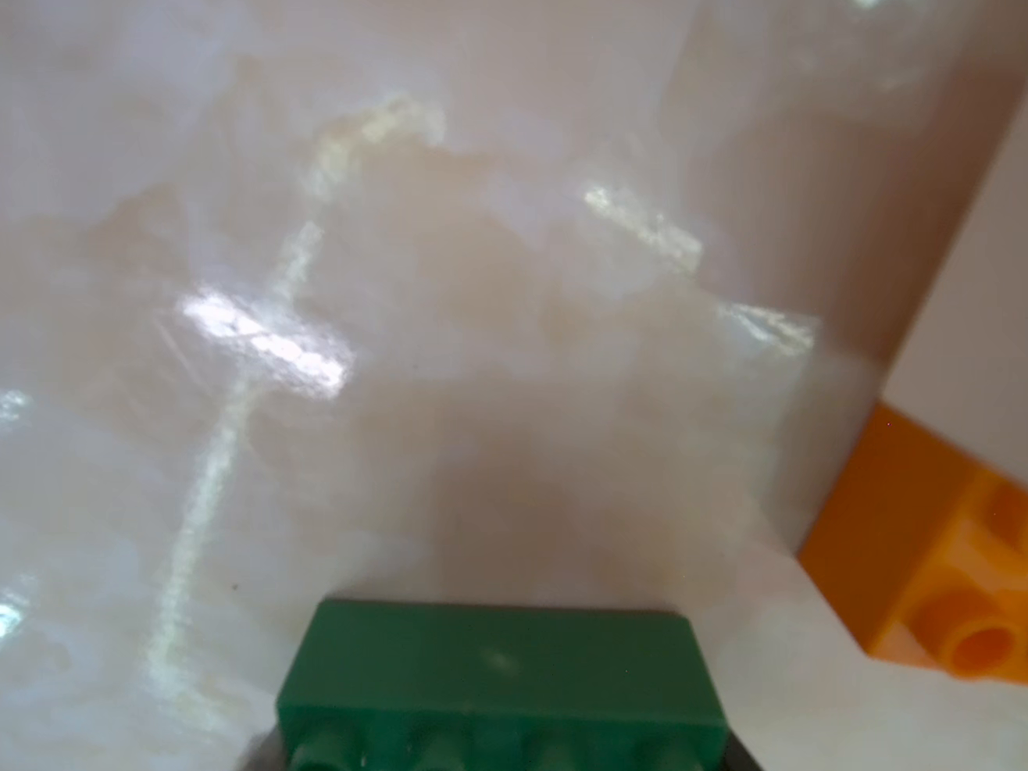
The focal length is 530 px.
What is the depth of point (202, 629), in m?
0.094
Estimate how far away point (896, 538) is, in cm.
6.6
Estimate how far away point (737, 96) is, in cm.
6.1
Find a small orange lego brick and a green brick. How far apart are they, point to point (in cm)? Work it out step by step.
Small orange lego brick: at (979, 582), depth: about 6.0 cm
Green brick: at (453, 709), depth: about 7.2 cm
Difference across the image: about 6.4 cm
Depth difference = 7.2 - 6.0 = 1.2 cm
Straight-line distance = sqrt(difference across the image^2 + depth difference^2) = sqrt(6.4^2 + 1.2^2) = 6.5 cm
